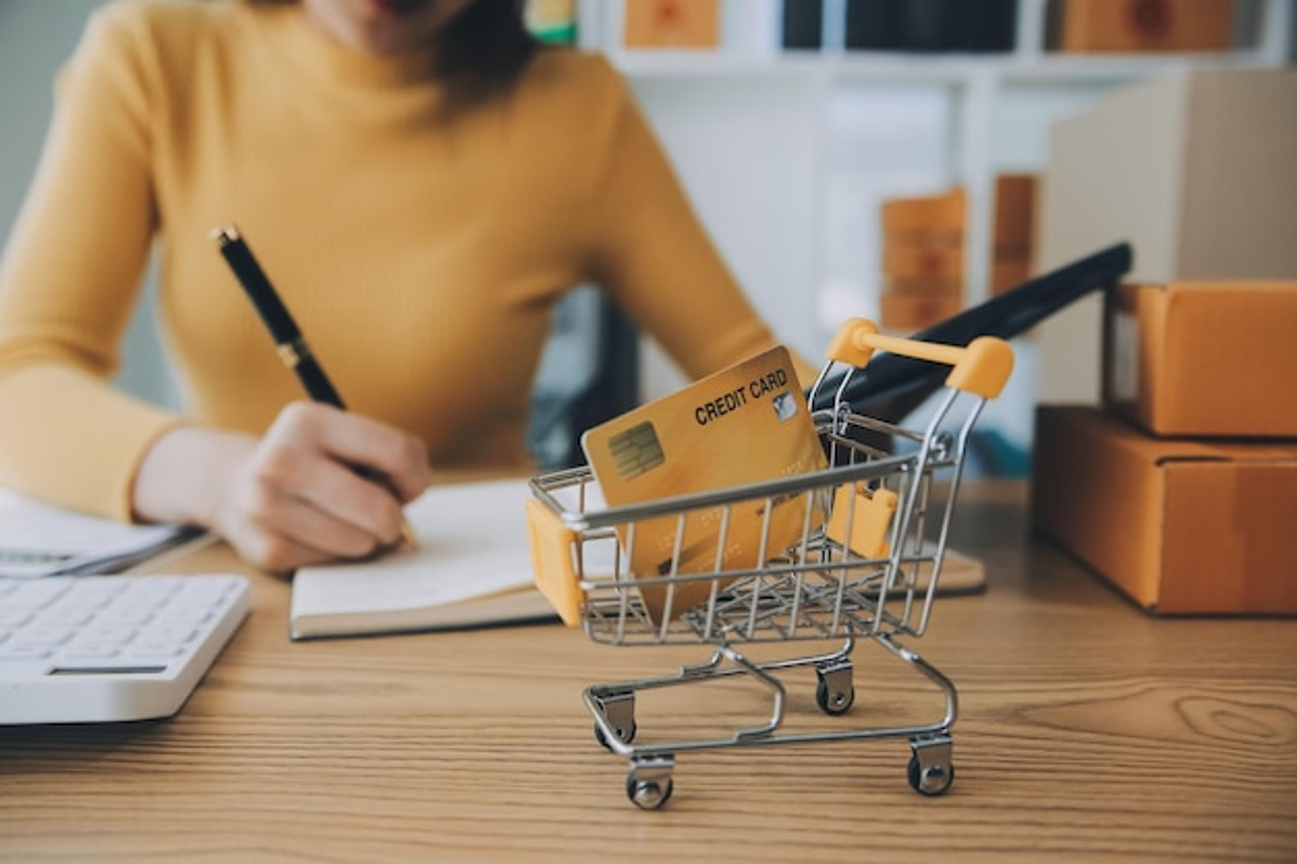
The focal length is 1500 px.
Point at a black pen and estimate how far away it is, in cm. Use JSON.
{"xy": [286, 334], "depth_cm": 60.2}
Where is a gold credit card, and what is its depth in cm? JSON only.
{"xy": [709, 461], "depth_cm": 39.7}
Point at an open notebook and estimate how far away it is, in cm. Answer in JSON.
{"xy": [431, 572], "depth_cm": 55.2}
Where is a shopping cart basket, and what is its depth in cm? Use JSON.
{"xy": [794, 581], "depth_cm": 40.9}
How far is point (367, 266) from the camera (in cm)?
81.4
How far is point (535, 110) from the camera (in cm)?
86.5
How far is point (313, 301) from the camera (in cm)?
80.9
